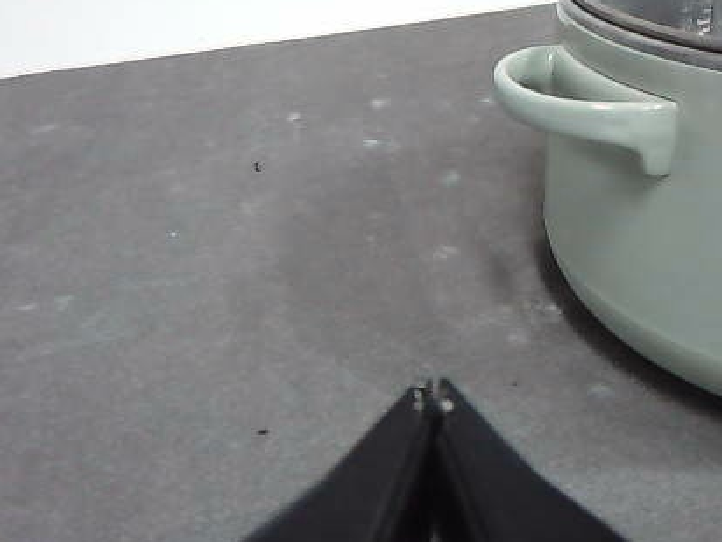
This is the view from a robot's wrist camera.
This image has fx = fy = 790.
Measured point to point, the surface at (65,53) and the surface at (582,88) are 614 millimetres apart.
Seen from the camera, the surface at (286,51) lies at a depth of 729 millimetres.
In this image, the depth of the surface at (659,235) is roughly 257 millimetres.
The range from the camera to the surface at (34,283) is 434 millimetres.
The camera sees the surface at (389,306) at a depth of 375 millimetres.
